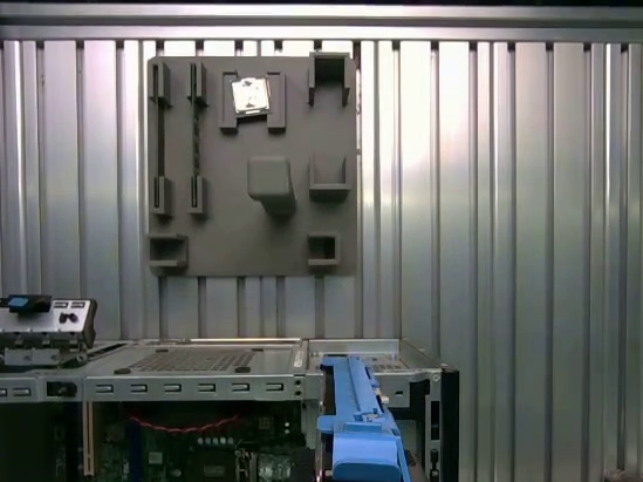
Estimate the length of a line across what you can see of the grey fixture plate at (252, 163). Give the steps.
Actual span: about 21.5 cm
Edge pixels: (251, 57), (253, 274)
Apparent span = sqrt((253 - 251)^2 + (274 - 57)^2) = 217 px
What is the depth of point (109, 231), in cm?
46.9
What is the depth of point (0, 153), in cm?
46.3
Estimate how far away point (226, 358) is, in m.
0.356
